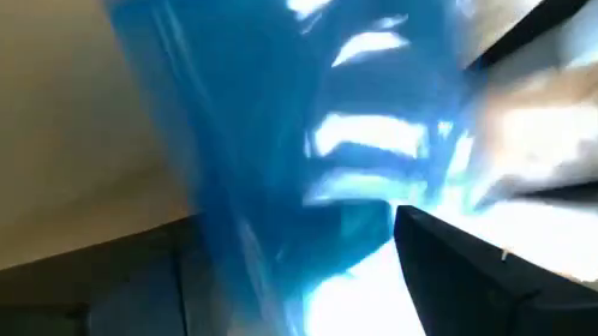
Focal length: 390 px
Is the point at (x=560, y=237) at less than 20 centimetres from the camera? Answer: No
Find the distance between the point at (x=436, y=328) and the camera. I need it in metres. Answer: Approx. 0.085 metres
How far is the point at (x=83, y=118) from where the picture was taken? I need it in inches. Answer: Approx. 3.3 inches
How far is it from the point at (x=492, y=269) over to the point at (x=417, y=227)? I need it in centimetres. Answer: Approx. 2.4 centimetres
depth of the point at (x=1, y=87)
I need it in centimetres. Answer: Approx. 7.2 centimetres
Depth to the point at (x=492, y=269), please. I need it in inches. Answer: Approx. 2.7 inches
